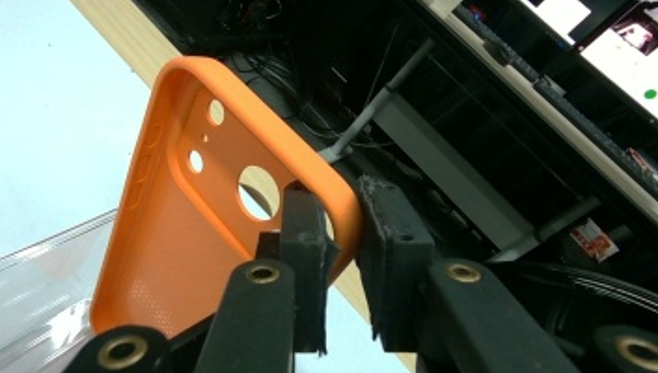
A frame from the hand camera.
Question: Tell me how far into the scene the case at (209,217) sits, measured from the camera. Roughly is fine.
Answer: The camera is 11 cm from the case at (209,217).

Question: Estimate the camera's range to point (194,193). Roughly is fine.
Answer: Maybe 12 cm.

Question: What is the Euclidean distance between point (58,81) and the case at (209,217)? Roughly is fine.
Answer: Estimated: 24 cm.

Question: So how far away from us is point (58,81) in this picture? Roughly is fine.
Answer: About 28 cm.

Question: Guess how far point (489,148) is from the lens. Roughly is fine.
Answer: About 170 cm.

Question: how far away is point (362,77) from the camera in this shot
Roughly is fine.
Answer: Its depth is about 187 cm.

